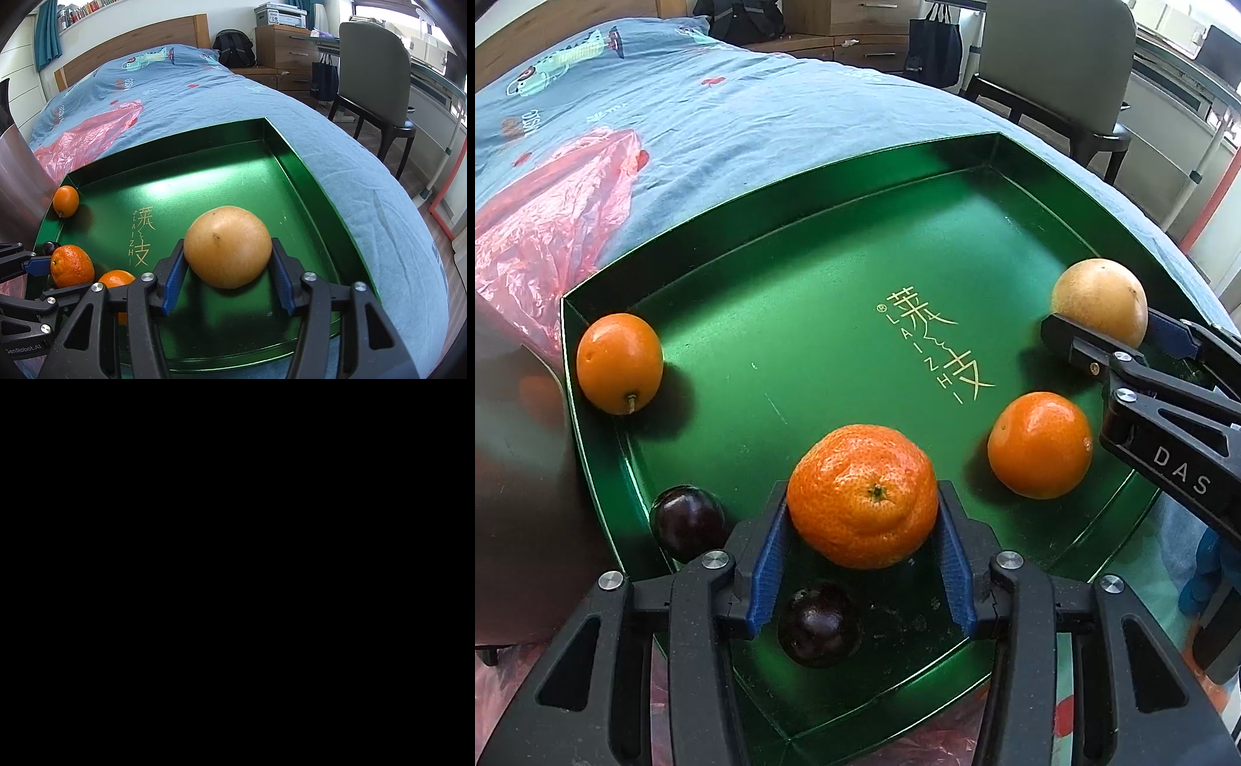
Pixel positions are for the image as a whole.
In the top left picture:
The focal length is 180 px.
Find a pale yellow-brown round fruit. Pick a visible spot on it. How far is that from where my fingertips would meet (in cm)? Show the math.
Where the fingertips would meet: at (229, 245), depth ≈ 12.9 cm
Pale yellow-brown round fruit: at (229, 247), depth ≈ 8.6 cm
Ahead = object depth − fingertip depth = 8.6 − 12.9 = -4.3 cm
Right of the fingertips ≈ 0.0 cm
Down from the fingertips ≈ -1.1 cm
Straight-line distance = √(ahead² + right² + down²) = √((-4.3)² + 0.0² + (-1.1)²) = 4.4 cm
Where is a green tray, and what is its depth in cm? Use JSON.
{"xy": [163, 165], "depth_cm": 20.7}
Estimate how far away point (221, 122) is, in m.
0.268
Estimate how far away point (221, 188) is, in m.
0.172
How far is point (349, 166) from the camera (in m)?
0.164
